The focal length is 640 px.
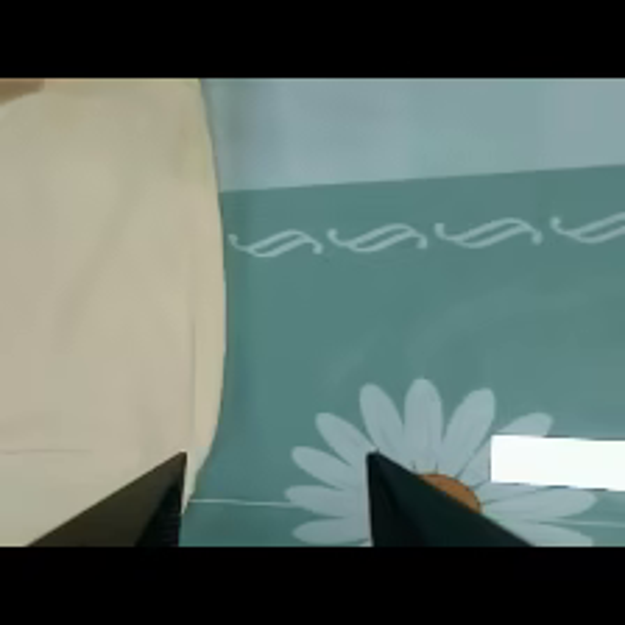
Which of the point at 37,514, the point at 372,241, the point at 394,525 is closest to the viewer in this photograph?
the point at 394,525

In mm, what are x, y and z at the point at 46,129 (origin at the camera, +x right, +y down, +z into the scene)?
(-78, -76, 223)

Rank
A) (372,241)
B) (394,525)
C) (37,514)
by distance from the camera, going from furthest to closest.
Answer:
(37,514) → (372,241) → (394,525)

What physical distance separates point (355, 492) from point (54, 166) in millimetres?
175

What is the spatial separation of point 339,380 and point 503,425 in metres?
0.06

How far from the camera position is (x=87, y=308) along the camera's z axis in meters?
0.26

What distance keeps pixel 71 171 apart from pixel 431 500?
0.543 feet

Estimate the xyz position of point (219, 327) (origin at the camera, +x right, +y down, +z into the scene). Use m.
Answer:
(-0.020, -0.008, 0.247)

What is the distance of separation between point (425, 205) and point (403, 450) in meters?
0.10

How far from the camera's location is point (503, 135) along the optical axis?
19.4cm

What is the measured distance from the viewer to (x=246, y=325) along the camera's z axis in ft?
0.80

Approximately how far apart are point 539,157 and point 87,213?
0.15 m

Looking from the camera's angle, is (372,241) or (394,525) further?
(372,241)

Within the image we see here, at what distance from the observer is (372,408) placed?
0.25m

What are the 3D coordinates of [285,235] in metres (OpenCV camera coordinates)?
(0.005, -0.039, 0.224)

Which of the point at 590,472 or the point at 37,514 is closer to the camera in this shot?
the point at 590,472

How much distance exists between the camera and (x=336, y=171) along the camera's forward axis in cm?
21.0

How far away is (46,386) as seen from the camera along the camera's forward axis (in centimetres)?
27.9

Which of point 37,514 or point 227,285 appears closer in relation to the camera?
point 227,285

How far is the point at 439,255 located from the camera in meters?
0.22

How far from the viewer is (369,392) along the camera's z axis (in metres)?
0.25

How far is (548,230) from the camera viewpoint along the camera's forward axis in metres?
0.20

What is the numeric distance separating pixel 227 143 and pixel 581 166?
0.11 metres
